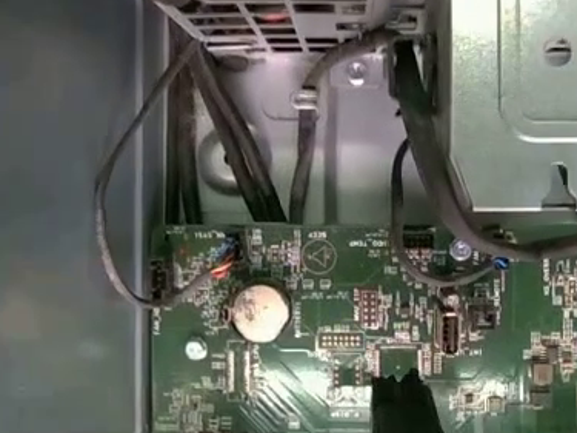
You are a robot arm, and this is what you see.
[request] Which one is deeper in the image, the grey metal bracket at <554, 22> or point <116, 65>? Reply in plain English.
[reply] Point <116, 65> is more distant.
[request] Which one is more in the foreground, the green board at <325, 362> or point <23, 134>? Reply in plain English.
[reply] Point <23, 134> sits closer.
[request] Point <145, 11> is how far from the camera? Reply in plain English.
[reply] I'd say 211 mm.
[request] Quick one: depth of point <419, 194>? Reply in plain English.
[reply] 224 mm.
[request] Please tell me the depth of point <413, 305> as seen from the camera. Reply in plain English.
[reply] Roughly 216 mm from the viewpoint.
[request] distance camera point <283, 16>
Reply in plain English.
[reply] Its depth is about 171 mm.
